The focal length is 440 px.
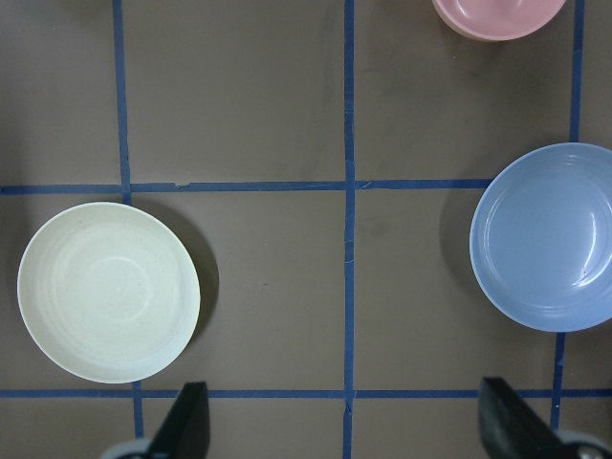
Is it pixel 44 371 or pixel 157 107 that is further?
pixel 44 371

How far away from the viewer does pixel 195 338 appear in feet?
1.67

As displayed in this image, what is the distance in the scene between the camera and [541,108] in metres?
0.47

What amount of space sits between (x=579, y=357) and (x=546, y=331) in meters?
0.05

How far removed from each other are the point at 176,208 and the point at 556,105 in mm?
424

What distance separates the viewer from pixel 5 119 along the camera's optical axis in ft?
1.59

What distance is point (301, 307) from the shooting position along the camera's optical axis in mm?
503

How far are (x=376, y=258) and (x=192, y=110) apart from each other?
0.26 m

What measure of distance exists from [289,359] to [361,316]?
97mm

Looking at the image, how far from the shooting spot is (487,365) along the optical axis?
505 mm

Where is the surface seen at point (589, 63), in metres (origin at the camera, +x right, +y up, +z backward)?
(0.296, 0.175, -0.464)

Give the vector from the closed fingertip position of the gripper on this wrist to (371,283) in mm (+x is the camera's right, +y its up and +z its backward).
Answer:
(59, -3, -337)

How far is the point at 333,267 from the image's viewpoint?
1.629ft

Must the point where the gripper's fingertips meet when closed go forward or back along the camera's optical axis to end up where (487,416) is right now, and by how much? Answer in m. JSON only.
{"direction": "back", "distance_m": 0.020}

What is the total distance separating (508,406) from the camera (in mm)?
126

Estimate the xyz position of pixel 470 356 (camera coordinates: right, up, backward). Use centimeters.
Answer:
(18.5, -14.4, -50.5)

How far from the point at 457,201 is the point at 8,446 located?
603mm

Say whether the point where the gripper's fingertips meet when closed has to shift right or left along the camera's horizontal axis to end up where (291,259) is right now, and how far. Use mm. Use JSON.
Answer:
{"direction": "left", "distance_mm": 31}

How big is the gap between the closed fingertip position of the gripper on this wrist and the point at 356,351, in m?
0.36

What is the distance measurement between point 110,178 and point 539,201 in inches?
18.40

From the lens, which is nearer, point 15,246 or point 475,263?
point 475,263

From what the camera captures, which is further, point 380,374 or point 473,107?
point 380,374

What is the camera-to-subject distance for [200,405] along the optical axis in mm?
135

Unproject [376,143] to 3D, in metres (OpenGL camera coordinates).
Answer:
(0.074, 0.092, -0.480)

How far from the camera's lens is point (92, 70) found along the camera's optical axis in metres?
0.48
